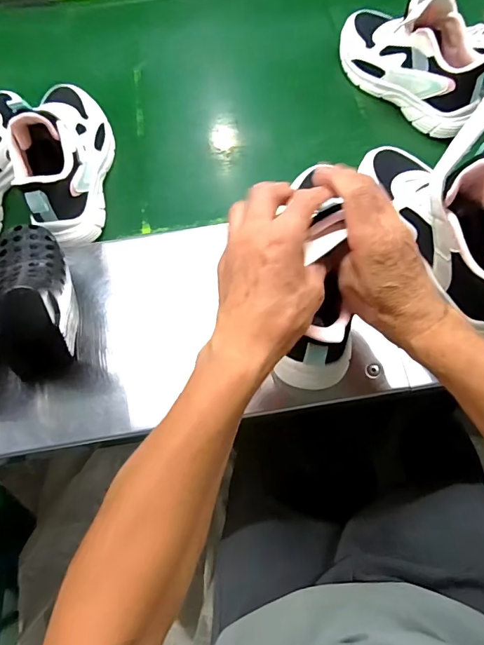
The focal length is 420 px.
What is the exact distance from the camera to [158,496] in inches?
10.21

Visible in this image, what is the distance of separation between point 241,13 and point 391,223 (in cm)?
63.6

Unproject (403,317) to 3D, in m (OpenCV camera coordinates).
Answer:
(0.127, -0.004, 0.325)

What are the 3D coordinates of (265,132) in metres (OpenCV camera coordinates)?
(0.036, -0.285, 0.627)

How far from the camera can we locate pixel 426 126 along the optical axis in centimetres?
58.0

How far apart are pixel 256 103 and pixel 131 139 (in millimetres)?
208

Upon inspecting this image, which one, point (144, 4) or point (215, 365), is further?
point (144, 4)

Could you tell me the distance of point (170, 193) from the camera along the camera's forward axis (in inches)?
22.78

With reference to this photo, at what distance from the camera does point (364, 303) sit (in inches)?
13.15

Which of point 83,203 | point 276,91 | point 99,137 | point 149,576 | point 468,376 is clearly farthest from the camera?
point 276,91

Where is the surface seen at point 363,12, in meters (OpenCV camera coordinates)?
(0.183, -0.465, 0.624)

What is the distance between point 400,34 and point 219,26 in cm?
34.1

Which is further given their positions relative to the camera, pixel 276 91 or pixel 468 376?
pixel 276 91

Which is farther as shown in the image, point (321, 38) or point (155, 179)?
point (321, 38)

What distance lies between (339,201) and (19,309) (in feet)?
0.92

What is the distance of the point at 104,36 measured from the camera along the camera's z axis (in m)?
0.74

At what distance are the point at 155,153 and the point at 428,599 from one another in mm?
654

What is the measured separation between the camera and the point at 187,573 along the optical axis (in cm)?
28.1

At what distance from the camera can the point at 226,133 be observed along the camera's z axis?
24.93 inches

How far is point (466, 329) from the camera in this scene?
317 millimetres

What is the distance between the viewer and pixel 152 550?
252 millimetres

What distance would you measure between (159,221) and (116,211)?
6.2cm

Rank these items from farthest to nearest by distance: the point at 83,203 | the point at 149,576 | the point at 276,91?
the point at 276,91
the point at 83,203
the point at 149,576
